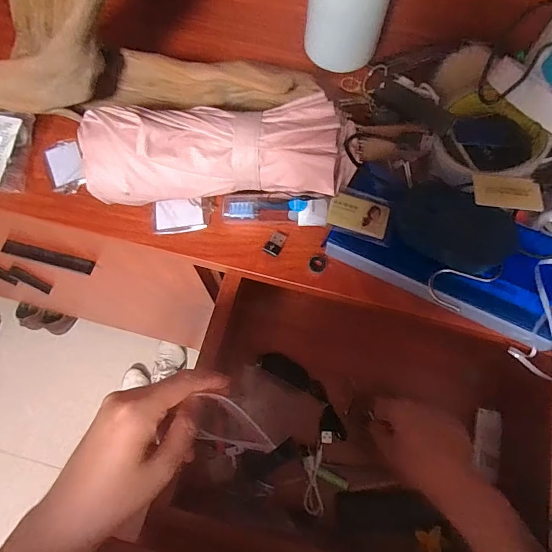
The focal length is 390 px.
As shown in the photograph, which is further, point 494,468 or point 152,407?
point 494,468

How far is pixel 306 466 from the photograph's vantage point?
1.408 ft

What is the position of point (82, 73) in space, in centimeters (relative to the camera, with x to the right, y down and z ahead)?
(-15.8, -16.5, 31.9)

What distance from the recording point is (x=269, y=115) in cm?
31.9

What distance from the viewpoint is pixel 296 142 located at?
0.31 meters

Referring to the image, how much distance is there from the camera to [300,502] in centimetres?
41.6

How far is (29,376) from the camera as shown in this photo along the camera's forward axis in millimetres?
1194

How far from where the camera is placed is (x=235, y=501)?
1.381 ft

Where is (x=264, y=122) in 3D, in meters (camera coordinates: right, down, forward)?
(-0.009, -0.122, 0.312)

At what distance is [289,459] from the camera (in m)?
0.43

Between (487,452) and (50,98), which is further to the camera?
(487,452)

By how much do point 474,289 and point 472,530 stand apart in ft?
0.61

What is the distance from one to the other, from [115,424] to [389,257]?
24.2 cm

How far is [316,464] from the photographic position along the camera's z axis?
42.6cm

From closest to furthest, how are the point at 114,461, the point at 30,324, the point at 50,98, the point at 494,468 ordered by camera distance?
the point at 114,461
the point at 50,98
the point at 494,468
the point at 30,324

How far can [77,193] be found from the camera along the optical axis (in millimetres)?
369

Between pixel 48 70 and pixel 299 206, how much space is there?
8.99 inches

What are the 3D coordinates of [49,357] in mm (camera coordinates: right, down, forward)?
(-704, 254, 1218)

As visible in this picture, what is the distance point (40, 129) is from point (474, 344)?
53.3 centimetres

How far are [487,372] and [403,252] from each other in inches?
9.59

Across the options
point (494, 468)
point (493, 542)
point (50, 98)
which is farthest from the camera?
point (494, 468)

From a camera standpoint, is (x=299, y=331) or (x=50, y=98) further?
(x=299, y=331)

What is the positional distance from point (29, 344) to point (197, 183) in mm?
1157
